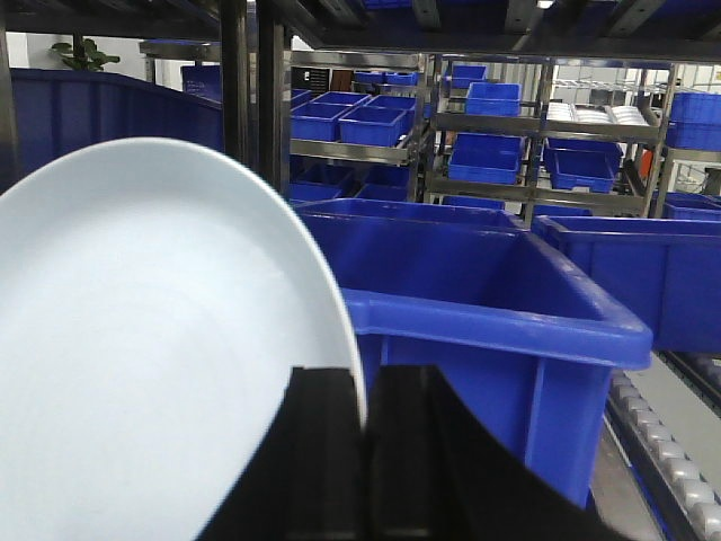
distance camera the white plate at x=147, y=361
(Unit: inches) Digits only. 6.1
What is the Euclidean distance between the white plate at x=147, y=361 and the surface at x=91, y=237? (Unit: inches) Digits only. 1.5
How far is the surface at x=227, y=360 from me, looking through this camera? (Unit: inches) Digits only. 5.9
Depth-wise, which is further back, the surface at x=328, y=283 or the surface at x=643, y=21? surface at x=643, y=21
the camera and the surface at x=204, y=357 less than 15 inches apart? yep
